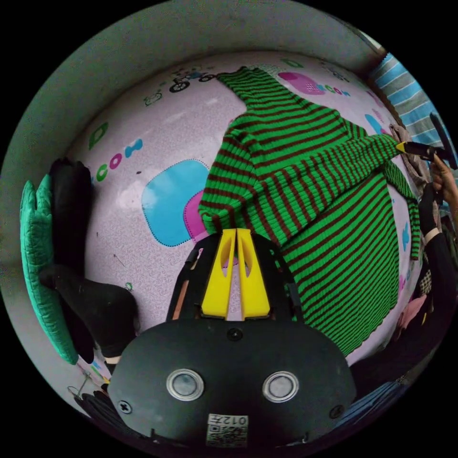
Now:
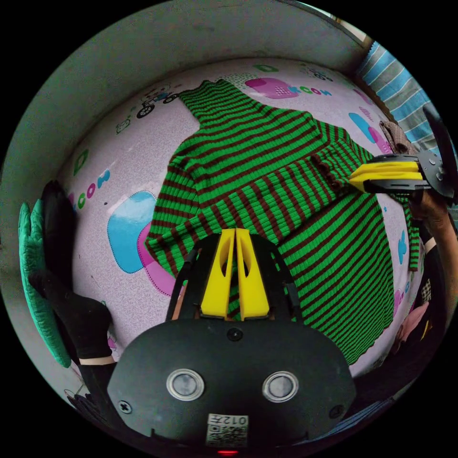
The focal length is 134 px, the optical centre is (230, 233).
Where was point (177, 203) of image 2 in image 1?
[234, 174]
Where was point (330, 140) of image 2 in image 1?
[354, 136]
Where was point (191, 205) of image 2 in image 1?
[249, 176]
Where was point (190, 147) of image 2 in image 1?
[245, 123]
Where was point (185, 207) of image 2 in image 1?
[243, 178]
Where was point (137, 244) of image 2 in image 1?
[184, 213]
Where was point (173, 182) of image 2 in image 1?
[230, 153]
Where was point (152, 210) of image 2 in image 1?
[204, 178]
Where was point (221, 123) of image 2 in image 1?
[268, 107]
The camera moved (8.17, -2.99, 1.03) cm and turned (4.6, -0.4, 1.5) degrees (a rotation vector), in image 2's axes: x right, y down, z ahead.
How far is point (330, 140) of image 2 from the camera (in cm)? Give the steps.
Same point in image 1: (354, 136)
Lens distortion: too large to triangulate
Depth ≈ 17.9 cm
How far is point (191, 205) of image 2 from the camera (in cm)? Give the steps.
Same point in image 1: (249, 176)
Lens distortion: small
Without the rotation = (249, 176) rotated by (-4.6, 0.4, -1.5) degrees = (248, 188)
Shift in x = 248 - 191 = 57 px
Pixels from centre = 248 - 230 = 18 px
Depth = (focal length × move right - pixels from centre × move ahead) / shift = (134 × 8.17 - 18 × 1.03) / 57 = (1094.78 - 18.54) / 57 = 1076.24 / 57 = 18.9 cm
